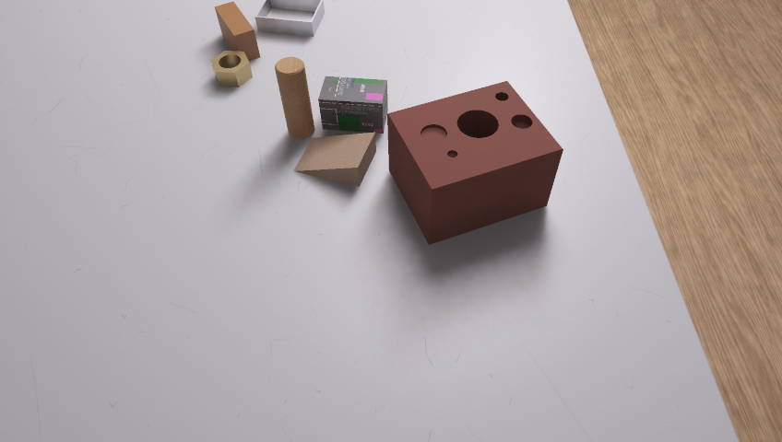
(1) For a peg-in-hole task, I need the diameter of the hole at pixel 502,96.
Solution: 0.012 metres.
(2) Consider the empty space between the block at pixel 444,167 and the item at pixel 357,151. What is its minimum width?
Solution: 0.020 metres.
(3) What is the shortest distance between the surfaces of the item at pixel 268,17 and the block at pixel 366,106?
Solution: 0.131 metres.
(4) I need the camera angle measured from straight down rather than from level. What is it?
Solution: 38°.
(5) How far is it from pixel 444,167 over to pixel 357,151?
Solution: 0.115 metres.
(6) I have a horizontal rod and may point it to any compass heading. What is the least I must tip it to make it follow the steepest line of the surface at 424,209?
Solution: 90°.
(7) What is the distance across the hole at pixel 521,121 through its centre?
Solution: 0.018 metres.
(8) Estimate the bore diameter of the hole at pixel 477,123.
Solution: 0.036 metres.
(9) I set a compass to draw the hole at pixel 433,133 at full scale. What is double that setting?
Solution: 0.023 metres.
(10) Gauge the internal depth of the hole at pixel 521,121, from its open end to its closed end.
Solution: 0.008 metres.
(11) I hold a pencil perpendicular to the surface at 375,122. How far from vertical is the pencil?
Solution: 90°.
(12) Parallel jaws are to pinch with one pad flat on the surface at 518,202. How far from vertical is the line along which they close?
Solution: 90°.
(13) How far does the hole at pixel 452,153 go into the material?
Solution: 0.004 metres.
